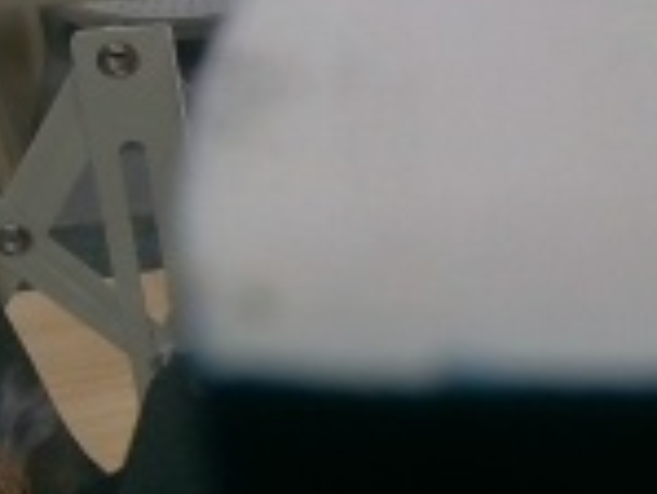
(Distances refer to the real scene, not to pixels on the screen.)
Question: Kindly provide the distance between point 152,240 and point 134,46. No need to be exact. Tell me briefly.
Answer: Around 6 centimetres, point to point.

Question: Point 143,90 is how far from the camera? No need to be exact. Tell me briefly.
Answer: 25 centimetres, roughly.

Question: Is point 134,46 less than 10 centimetres away from where the picture was taken? Answer yes or no.
Answer: no

Question: Range to point 152,240? No need to be exact. Tell me briefly.
Answer: About 27 centimetres from the camera.

Question: Let me know the depth of point 50,341. No need to be exact. Answer in a sentence.
Answer: It's roughly 38 centimetres from the lens.

Question: What's the camera's distance to point 59,430? No need to be exact. Tell me briefly.
Answer: 30 centimetres.

